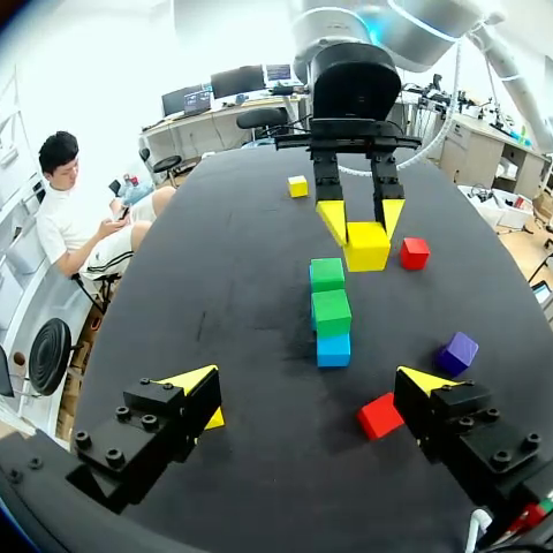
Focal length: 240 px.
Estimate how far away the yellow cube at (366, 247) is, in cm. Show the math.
Actual span ≈ 3.9 cm
Endpoints: (366, 222), (366, 271)
Span in the image = 271 - 222 = 49 px
Distance = focal length · actual span / span in the image = 240 · 3.9 / 49 = 19.1 cm
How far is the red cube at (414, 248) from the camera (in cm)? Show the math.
Actual span ≈ 4.2 cm
Endpoints: (414, 237), (414, 269)
Span in the image = 269 - 237 = 32 px
Distance = focal length · actual span / span in the image = 240 · 4.2 / 32 = 31.5 cm
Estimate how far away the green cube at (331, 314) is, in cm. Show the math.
Actual span ≈ 4.0 cm
Endpoints: (329, 290), (334, 335)
Span in the image = √((334 - 329)² + (335 - 290)²) = 45 px
Distance = focal length · actual span / span in the image = 240 · 4.0 / 45 = 21.3 cm
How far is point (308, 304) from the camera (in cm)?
28.1
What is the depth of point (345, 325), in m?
0.207
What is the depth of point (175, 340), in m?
0.254
